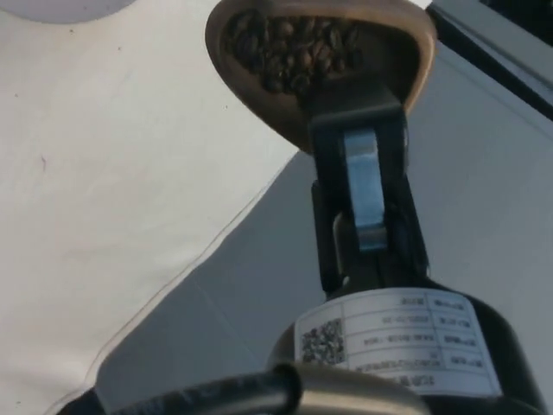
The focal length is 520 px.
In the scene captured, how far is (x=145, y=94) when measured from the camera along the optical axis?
40.1cm

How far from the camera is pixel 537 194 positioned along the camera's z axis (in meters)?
1.044

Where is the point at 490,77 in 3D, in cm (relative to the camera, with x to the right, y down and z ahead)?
(45.6, -30.0, 114.1)

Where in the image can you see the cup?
[415, 60]

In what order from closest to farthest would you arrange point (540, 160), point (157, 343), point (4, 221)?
point (4, 221)
point (157, 343)
point (540, 160)

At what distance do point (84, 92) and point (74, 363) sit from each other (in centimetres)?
37.9

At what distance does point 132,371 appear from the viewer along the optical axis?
83.4cm

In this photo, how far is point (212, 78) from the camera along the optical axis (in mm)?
433

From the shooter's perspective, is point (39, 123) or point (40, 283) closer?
point (39, 123)

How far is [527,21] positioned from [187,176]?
3.255ft

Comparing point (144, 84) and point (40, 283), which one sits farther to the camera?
point (40, 283)

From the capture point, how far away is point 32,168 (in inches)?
15.01

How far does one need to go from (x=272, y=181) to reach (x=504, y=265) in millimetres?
631

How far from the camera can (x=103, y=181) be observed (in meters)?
0.438

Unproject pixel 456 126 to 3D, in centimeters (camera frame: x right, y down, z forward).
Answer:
(38.1, -19.3, 113.0)

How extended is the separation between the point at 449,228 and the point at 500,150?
0.190 meters

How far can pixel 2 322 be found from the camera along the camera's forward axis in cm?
48.4

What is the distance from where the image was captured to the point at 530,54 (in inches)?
45.47
